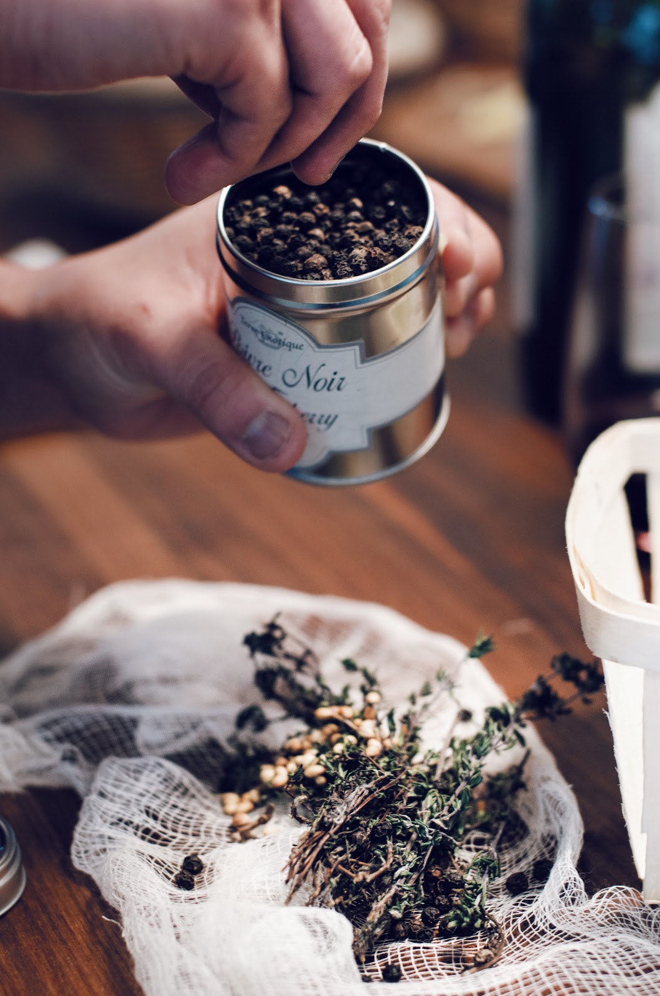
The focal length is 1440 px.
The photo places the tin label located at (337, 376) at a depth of 41.4 cm.
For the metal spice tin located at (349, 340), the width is 5.8 cm.
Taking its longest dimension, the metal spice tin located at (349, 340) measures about 9.4 cm.
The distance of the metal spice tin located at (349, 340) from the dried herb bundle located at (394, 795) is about 13.2 cm.
